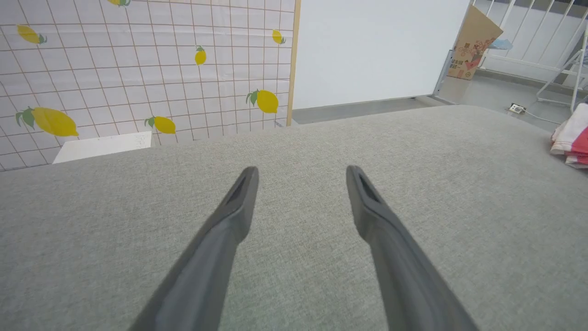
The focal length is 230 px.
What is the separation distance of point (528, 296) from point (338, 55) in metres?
1.041

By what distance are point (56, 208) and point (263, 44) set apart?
0.657m

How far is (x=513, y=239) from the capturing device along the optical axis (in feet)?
0.556

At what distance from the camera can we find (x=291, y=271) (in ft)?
0.449

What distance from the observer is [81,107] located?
0.574m

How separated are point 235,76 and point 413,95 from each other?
46.53 inches

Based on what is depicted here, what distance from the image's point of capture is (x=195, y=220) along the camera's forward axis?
16.2 cm

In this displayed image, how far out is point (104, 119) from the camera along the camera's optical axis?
0.611 meters

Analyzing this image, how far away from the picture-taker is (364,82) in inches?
45.83

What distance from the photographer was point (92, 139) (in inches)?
24.48

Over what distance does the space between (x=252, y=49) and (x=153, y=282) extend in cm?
68.9

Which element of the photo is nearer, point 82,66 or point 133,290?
point 133,290

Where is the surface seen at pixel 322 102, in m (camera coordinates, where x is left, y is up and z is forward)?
(-0.150, 0.271, 1.121)

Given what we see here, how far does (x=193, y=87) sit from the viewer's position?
2.199 ft

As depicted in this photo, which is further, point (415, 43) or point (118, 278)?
point (415, 43)

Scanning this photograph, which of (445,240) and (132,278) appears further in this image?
(445,240)

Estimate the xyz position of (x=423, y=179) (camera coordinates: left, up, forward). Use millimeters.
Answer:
(-134, -22, 226)
